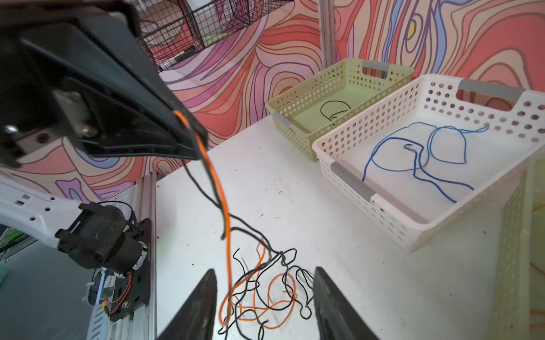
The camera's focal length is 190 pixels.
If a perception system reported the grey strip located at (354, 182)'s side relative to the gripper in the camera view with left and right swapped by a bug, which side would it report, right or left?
left
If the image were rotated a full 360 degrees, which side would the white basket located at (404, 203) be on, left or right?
right
